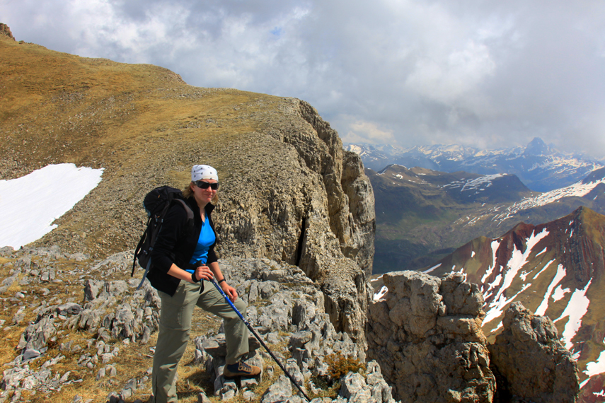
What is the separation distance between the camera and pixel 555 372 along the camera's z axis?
2092 centimetres

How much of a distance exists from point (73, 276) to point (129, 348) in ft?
28.5

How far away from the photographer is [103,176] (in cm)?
3715

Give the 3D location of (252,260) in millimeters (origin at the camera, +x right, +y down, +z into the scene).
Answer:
(-3211, 3729, 22013)

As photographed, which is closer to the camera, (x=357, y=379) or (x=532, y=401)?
(x=357, y=379)

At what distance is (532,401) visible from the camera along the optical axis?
2112 cm

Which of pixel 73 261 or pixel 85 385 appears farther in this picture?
pixel 73 261

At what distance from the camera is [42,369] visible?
1038 cm

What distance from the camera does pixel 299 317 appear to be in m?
13.7

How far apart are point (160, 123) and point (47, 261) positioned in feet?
107

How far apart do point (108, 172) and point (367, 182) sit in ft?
121

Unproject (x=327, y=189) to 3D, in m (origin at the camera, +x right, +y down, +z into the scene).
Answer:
(3.13, -1.54, 44.30)

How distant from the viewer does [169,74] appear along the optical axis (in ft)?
247

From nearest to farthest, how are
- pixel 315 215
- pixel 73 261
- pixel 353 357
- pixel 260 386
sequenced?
pixel 260 386, pixel 353 357, pixel 73 261, pixel 315 215

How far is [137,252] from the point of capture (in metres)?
7.58

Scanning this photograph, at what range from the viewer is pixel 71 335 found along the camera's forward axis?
12.2 metres

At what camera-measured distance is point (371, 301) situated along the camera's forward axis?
31558mm

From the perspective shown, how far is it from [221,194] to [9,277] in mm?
16059

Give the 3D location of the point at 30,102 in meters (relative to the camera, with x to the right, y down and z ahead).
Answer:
(-45.15, -16.38, 56.32)

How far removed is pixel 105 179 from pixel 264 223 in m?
18.8

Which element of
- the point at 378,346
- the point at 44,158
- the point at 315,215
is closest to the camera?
the point at 378,346

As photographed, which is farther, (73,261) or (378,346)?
(378,346)

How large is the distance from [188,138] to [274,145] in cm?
1099
